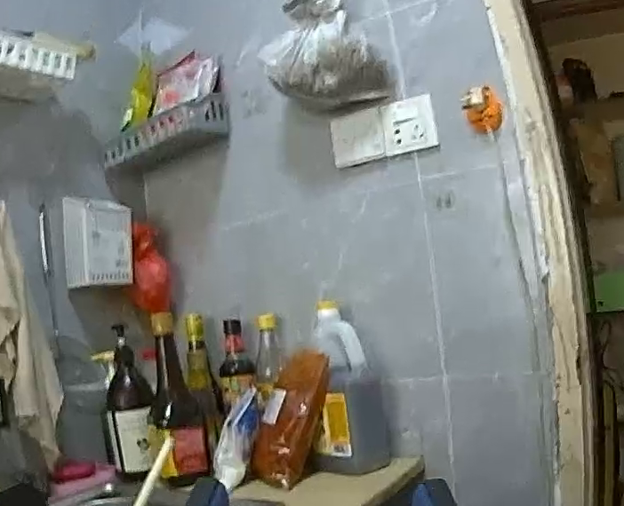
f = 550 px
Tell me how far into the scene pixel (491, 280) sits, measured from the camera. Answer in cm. 74.4 centimeters.
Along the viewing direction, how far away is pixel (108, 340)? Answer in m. 0.954 meters.
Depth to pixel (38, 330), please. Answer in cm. 78.4 centimeters.
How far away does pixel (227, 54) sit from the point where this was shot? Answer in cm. 101.8 centimeters.
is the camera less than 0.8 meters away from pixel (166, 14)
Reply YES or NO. NO.
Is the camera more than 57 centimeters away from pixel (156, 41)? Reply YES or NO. YES.
